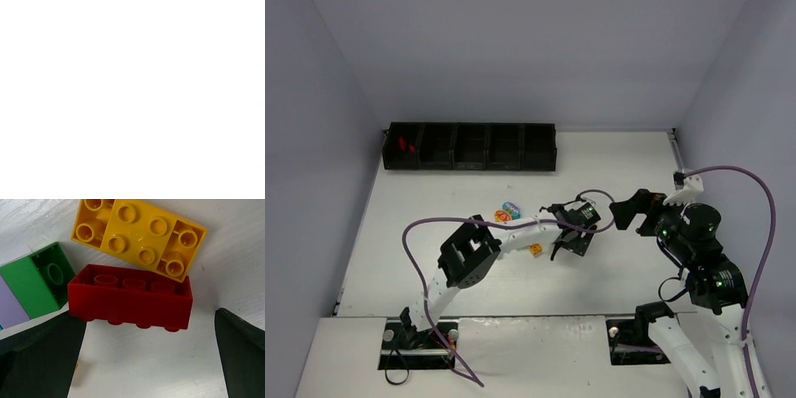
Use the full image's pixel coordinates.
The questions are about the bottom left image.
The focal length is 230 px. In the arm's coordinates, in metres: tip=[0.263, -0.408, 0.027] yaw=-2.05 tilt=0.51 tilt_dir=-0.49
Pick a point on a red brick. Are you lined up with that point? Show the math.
Red brick: pixel (130, 296)
Spot straight below the gripper: (148, 311)
Offset right in the image: about -0.008 m
Offset up in the image: about 0.023 m
Image right, in the arm's axes = (cos(yaw), sin(yaw)) = (cos(-2.05), sin(-2.05)) = (-0.461, -0.887)
Image up, in the arm's axes = (-sin(yaw), cos(yaw)) = (0.887, -0.461)
Move = offset right * image right + offset up * image up = -0.008 * (-0.461, -0.887) + 0.023 * (0.887, -0.461) = (0.024, -0.004) m
New position = tip + move = (0.263, -0.408) + (0.024, -0.004) = (0.287, -0.412) m
Distance to move = sqrt(0.024^2 + (-0.004)^2) = 0.024 m
Lined up (within 0.02 m)? 0.024 >= 0.02, so no
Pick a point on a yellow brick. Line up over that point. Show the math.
Yellow brick: pixel (139, 229)
Spot straight below the gripper: (148, 311)
Offset right in the image: about -0.004 m
Offset up in the image: about 0.055 m
Image right, in the arm's axes = (cos(yaw), sin(yaw)) = (cos(-2.05), sin(-2.05)) = (-0.461, -0.887)
Image up, in the arm's axes = (-sin(yaw), cos(yaw)) = (0.887, -0.461)
Move = offset right * image right + offset up * image up = -0.004 * (-0.461, -0.887) + 0.055 * (0.887, -0.461) = (0.051, -0.022) m
New position = tip + move = (0.263, -0.408) + (0.051, -0.022) = (0.314, -0.430) m
Distance to move = sqrt(0.051^2 + (-0.022)^2) = 0.056 m
Lined up already (within 0.02 m)? 0.056 >= 0.02, so no
